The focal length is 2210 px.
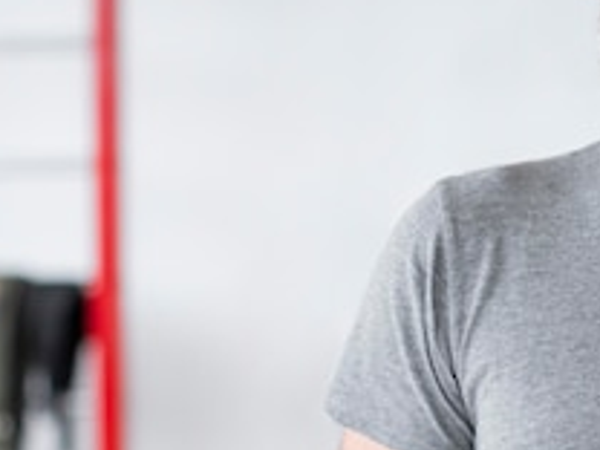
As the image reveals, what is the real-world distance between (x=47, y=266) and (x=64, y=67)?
16.2 inches

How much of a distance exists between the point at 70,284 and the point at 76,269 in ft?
1.22

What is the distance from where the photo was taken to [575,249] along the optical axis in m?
1.66

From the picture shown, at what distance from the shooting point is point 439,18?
4388 mm

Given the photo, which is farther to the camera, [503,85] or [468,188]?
[503,85]

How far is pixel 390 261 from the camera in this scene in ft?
5.54

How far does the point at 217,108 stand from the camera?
4.50m

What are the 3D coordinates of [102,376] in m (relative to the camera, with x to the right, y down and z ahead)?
(-0.39, 0.30, 4.34)

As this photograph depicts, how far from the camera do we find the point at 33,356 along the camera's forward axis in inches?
165

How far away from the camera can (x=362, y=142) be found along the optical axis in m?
4.44

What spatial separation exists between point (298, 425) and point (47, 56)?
0.91 meters

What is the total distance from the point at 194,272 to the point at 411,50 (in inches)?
25.0

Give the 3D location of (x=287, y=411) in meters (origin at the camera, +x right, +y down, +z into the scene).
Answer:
(-0.03, 0.38, 4.51)

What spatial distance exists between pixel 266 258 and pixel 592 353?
9.51 feet

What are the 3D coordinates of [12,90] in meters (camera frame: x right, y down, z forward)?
(-0.59, -0.28, 4.56)

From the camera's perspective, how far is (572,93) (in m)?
4.33

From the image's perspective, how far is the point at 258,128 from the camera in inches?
177

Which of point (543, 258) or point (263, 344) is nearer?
point (543, 258)

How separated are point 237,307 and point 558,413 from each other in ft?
9.63

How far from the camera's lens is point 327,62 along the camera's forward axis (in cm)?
445
